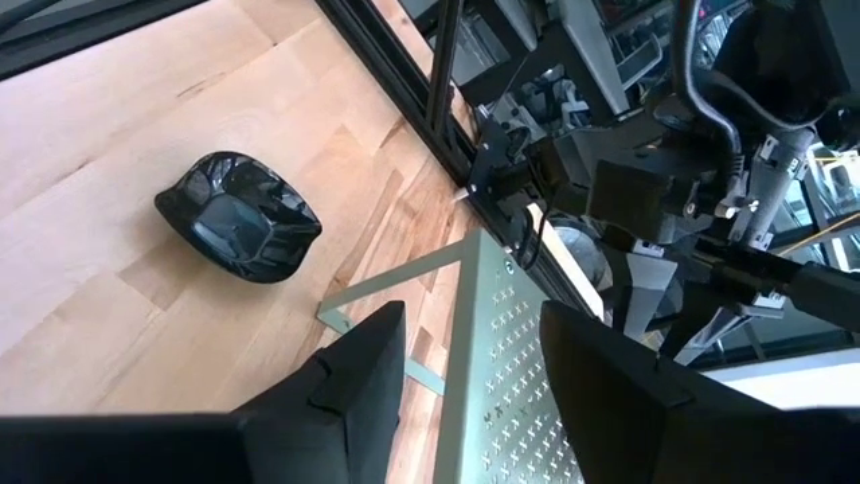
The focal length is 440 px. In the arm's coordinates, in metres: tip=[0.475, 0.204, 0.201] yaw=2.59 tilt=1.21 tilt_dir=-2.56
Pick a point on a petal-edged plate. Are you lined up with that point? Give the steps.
Petal-edged plate: at (241, 214)
Spot straight below the gripper: (155, 442)
Offset right in the picture ≈ -0.008 m, ignoring height (the point only appears right of the landing spot because of the viewpoint)
Offset up in the picture ≈ 0.126 m
Picture right, in the arm's axes = (cos(yaw), sin(yaw)) = (cos(2.59), sin(2.59)) = (-0.852, 0.524)
Picture up, in the arm's axes = (-sin(yaw), cos(yaw)) = (-0.524, -0.852)
Move = offset right × picture right + offset up × picture up = -0.008 × (-0.852, 0.524) + 0.126 × (-0.524, -0.852) = (-0.059, -0.112) m
New position = tip + move = (0.475, 0.204) + (-0.059, -0.112) = (0.416, 0.092) m
Length of the move = √((-0.059)² + (-0.112)²) = 0.127 m
Lined up (within 0.02 m)? 0.127 ≥ 0.02, so no
